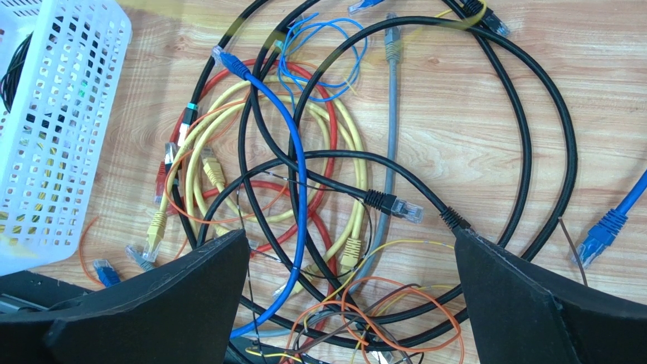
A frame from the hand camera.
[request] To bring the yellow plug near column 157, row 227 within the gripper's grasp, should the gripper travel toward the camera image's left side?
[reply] yes
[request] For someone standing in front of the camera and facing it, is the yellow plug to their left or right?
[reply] right
